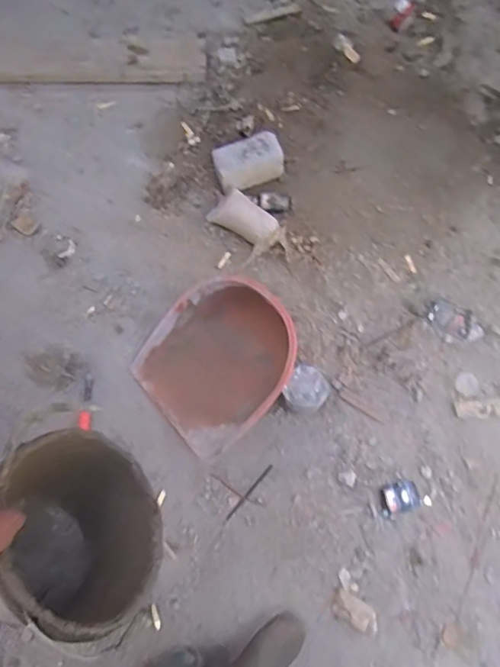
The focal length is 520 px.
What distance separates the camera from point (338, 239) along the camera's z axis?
62.36 inches

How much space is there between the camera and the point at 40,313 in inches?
57.50

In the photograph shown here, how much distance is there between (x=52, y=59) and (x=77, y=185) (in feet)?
1.618

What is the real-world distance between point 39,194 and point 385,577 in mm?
1450

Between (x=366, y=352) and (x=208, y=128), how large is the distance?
916 millimetres

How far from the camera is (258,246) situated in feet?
5.080

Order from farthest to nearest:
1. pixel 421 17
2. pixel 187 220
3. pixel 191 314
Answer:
pixel 421 17
pixel 187 220
pixel 191 314

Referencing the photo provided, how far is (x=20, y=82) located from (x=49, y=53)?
142 millimetres

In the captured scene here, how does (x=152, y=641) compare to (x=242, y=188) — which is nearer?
(x=152, y=641)

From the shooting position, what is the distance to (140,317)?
4.884ft

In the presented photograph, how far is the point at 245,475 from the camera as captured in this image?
4.355 feet

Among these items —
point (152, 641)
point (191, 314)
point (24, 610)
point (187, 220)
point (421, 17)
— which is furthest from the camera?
point (421, 17)

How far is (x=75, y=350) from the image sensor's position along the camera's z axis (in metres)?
1.429

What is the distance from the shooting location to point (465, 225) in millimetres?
1593

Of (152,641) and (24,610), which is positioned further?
(152,641)

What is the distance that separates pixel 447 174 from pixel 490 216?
0.615 ft

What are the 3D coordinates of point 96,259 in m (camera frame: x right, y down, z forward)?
(-0.460, -0.220, 1.544)

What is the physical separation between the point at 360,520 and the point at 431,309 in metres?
0.627

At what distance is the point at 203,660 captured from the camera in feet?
3.836

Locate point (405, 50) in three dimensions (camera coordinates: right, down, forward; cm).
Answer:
(56.1, -102.1, 186.3)

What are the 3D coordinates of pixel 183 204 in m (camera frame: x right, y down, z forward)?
(-0.211, -0.409, 1.629)

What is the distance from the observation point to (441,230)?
5.215 feet

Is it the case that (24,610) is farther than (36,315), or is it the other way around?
(36,315)
